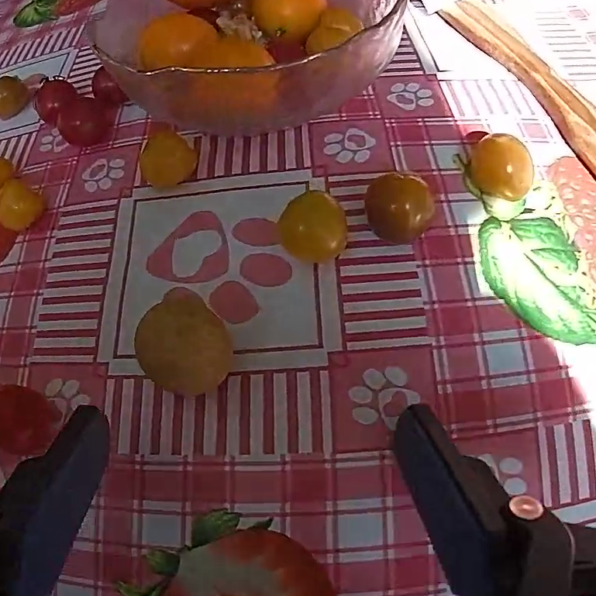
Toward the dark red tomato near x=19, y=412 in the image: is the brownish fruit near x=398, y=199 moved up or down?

down

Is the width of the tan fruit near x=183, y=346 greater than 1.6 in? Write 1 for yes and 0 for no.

0

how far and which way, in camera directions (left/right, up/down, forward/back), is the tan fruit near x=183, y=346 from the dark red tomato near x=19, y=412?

2.0 in to the right, 0.8 in up and 0.1 in back

